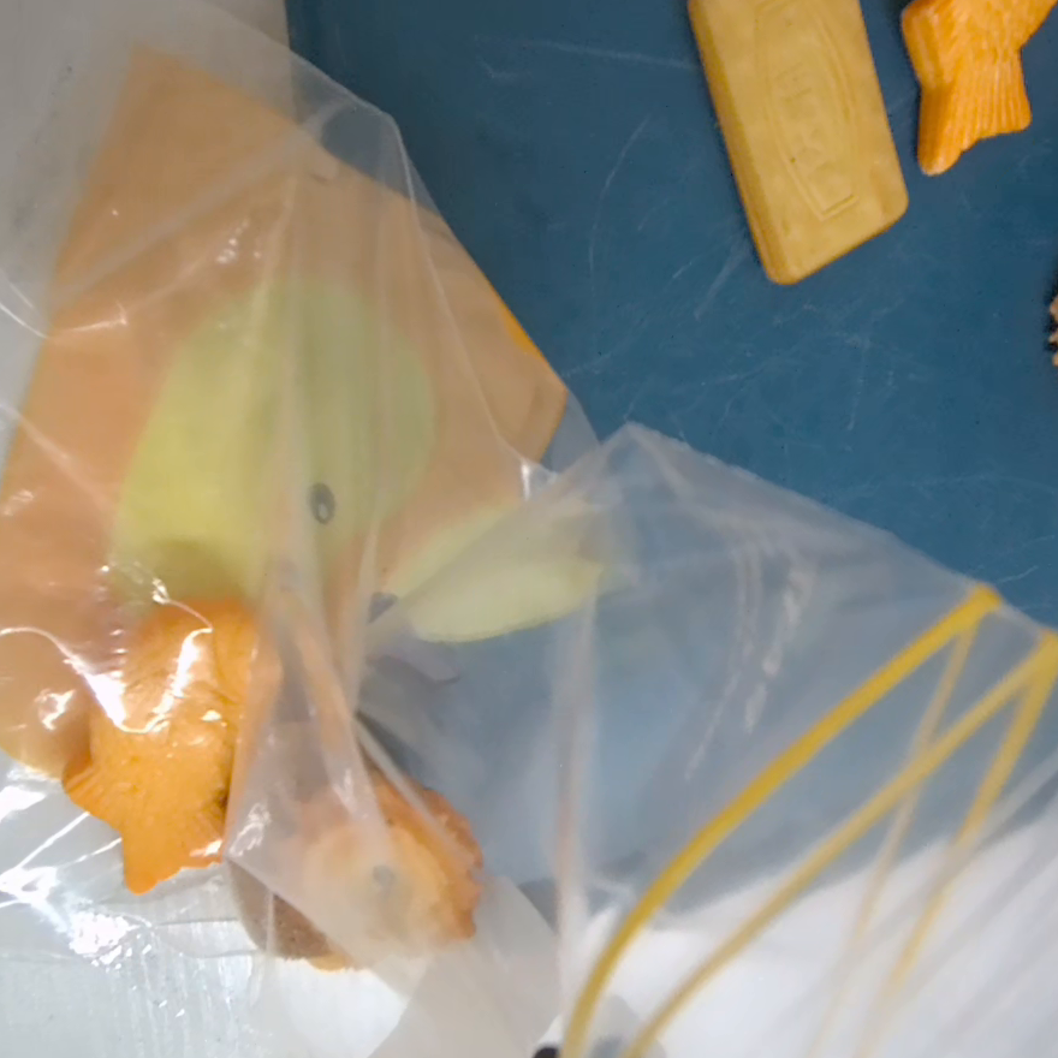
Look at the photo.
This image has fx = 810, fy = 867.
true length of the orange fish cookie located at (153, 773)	0.054 metres
